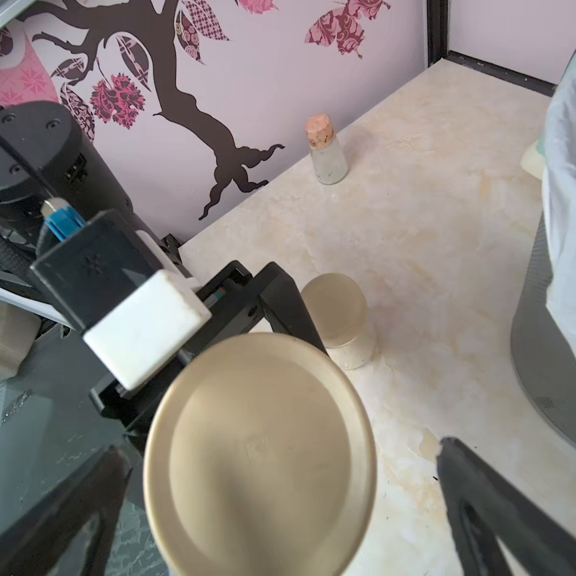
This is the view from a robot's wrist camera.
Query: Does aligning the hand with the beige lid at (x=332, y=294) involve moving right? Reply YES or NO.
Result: YES.
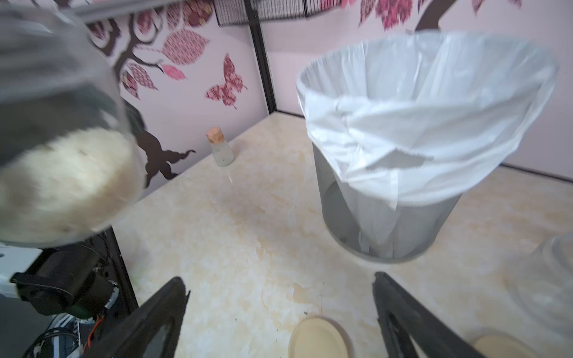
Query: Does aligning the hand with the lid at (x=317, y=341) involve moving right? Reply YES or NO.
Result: YES.
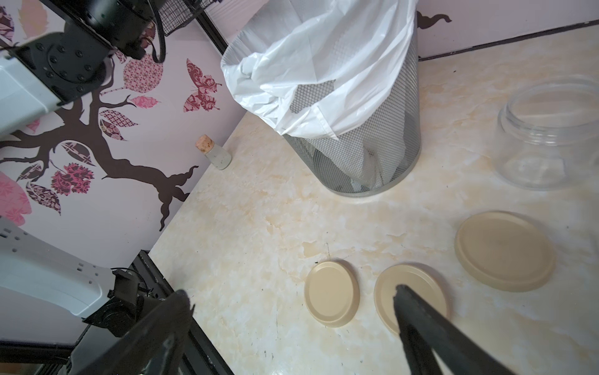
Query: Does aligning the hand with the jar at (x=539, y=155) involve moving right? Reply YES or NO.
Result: YES.
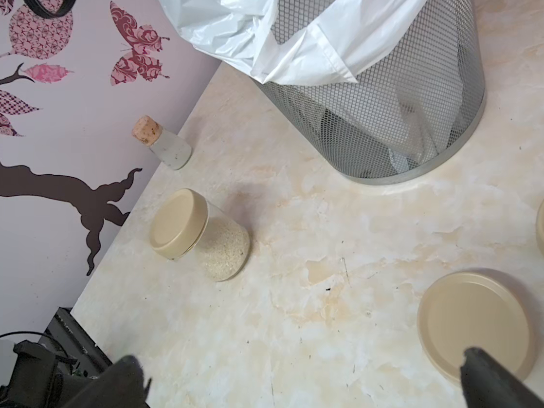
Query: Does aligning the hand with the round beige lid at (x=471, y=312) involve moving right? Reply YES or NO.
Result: YES.
